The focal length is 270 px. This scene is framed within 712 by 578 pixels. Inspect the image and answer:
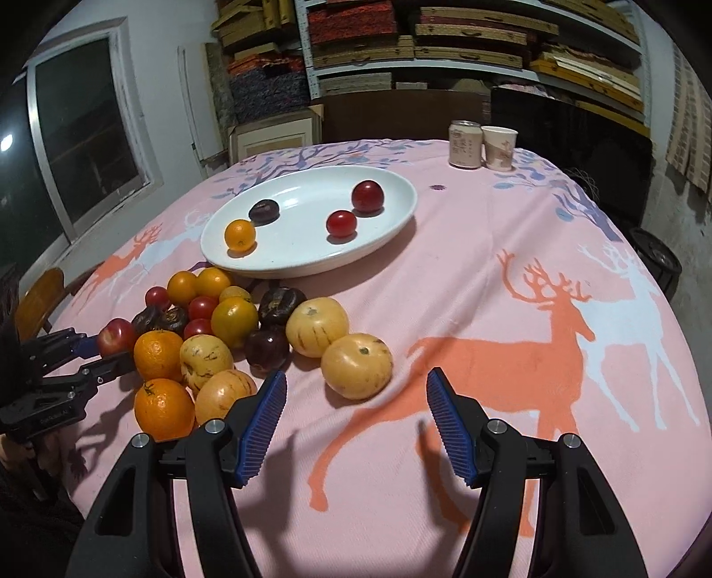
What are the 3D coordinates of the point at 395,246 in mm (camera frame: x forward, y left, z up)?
(267, -38, 56)

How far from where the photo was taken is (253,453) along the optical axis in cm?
7.3

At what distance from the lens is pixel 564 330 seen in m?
0.169

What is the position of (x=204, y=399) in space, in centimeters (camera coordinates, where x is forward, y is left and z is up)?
(12.9, 8.5, -5.3)

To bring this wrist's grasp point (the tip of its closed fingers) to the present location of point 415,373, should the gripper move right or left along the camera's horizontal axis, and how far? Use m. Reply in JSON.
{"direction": "right", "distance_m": 0.034}

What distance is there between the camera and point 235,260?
27.4 centimetres

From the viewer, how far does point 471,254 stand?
0.242 m

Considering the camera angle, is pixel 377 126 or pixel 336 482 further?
pixel 377 126

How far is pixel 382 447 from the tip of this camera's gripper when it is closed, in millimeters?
45

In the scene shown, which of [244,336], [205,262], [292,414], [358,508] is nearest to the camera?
[358,508]

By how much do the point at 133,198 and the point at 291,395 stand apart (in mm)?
1497

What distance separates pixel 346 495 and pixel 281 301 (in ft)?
0.460

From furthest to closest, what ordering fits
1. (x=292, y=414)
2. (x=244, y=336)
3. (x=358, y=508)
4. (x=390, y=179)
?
(x=390, y=179) → (x=244, y=336) → (x=292, y=414) → (x=358, y=508)

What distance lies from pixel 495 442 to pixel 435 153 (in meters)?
0.597

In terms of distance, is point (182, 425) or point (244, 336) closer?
point (182, 425)

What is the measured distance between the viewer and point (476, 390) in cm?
15.2

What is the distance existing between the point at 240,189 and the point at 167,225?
0.165m

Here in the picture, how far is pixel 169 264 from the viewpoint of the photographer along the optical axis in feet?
1.016

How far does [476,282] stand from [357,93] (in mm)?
1404

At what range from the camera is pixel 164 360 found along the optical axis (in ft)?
0.502

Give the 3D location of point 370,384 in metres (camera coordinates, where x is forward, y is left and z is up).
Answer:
(0.142, -0.006, -0.043)

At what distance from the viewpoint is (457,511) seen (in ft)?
0.330

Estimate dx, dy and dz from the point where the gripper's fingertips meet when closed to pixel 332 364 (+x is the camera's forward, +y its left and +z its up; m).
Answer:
(0.019, 0.015, 0.003)

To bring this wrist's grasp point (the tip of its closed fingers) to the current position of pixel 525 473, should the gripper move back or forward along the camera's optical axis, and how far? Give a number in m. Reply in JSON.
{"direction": "back", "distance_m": 0.077}

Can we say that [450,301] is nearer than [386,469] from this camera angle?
No

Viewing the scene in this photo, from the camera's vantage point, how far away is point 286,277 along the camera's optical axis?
0.227 metres

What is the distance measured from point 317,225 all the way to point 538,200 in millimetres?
309
